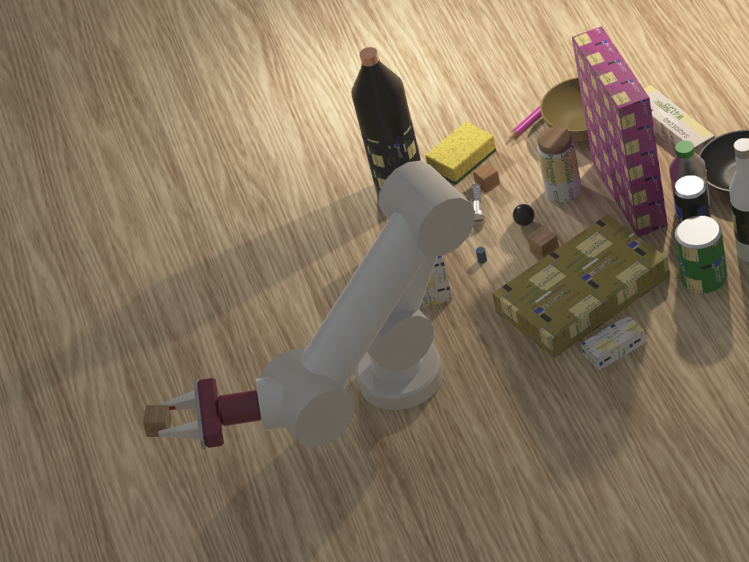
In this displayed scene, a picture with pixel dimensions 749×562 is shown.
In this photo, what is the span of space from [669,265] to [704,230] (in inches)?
5.26

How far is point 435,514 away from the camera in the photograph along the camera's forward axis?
3.649m

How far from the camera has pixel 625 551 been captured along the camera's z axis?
3.533 meters

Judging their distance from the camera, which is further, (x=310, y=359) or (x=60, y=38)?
(x=60, y=38)

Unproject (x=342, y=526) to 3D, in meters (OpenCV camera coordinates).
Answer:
(-0.048, 0.373, 3.667)

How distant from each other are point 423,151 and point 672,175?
19.91 inches

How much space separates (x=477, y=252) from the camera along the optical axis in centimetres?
399.9

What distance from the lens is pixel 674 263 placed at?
154.70 inches

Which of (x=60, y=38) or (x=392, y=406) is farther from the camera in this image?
(x=60, y=38)

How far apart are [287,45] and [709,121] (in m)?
0.842

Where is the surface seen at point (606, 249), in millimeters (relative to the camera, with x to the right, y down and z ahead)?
(377, -50, 3917)

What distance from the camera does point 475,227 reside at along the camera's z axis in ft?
13.377

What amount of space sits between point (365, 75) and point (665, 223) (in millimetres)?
553

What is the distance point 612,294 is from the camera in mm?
3843

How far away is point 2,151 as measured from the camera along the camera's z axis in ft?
14.629

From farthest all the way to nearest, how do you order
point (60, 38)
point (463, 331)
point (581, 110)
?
point (60, 38) → point (581, 110) → point (463, 331)

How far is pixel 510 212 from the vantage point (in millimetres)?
4086
